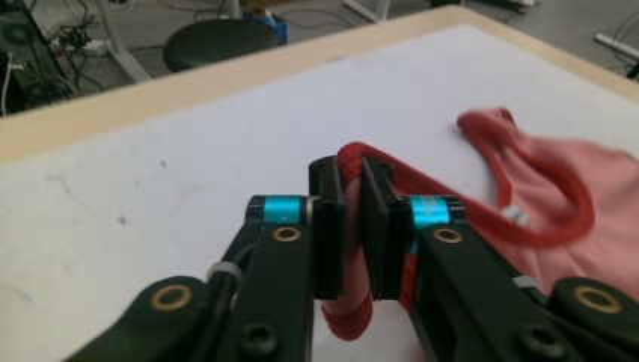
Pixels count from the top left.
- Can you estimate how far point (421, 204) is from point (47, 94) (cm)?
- 159.4 cm
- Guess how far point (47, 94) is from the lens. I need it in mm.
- 1229 mm
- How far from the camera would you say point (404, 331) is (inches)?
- 7.1 in
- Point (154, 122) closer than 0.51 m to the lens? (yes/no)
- Yes
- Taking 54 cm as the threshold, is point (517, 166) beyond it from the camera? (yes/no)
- No
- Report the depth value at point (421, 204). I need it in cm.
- 8.3 cm
